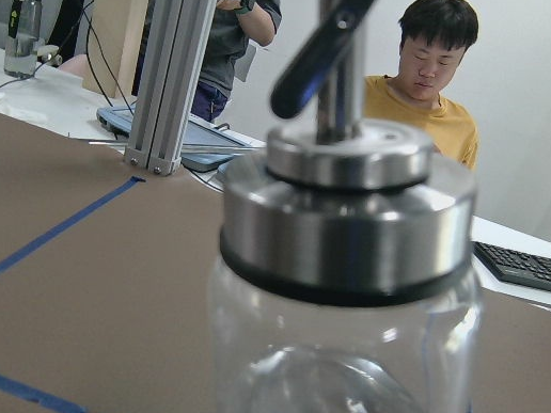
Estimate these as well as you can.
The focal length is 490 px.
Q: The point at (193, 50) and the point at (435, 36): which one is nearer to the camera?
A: The point at (193, 50)
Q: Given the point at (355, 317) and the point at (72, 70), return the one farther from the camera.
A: The point at (72, 70)
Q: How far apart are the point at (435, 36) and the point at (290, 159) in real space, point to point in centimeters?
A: 129.1 centimeters
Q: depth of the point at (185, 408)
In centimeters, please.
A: 32.3 centimeters
